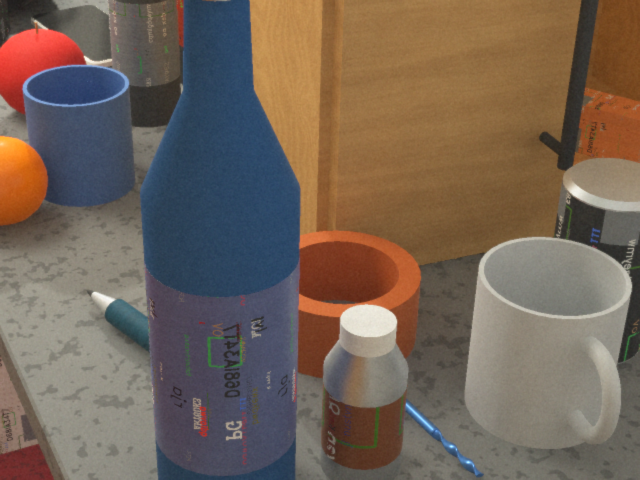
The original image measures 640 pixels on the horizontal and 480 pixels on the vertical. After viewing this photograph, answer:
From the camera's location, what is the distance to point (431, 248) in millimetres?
833

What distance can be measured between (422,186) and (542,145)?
0.10 metres

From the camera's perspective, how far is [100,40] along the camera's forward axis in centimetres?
118.7

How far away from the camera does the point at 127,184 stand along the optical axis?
3.022 feet

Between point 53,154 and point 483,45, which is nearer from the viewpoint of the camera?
point 483,45

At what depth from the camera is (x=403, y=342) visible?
732 millimetres

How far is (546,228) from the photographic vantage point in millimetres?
866

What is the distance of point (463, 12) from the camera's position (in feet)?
2.44

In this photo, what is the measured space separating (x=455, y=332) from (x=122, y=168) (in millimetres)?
308

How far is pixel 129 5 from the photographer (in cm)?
97.2

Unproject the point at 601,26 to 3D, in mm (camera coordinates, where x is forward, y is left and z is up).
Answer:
(1094, -269, 204)

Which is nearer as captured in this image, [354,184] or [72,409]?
[72,409]

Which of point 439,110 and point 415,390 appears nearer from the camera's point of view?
point 415,390

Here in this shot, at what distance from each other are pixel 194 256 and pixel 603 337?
24.9 cm

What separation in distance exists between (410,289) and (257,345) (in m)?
0.20

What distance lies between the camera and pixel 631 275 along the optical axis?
0.70 m

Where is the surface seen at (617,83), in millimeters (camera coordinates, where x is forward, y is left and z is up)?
(1086, -282, 148)
